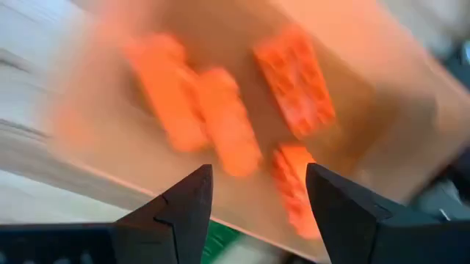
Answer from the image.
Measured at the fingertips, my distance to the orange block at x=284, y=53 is 7.5 cm.
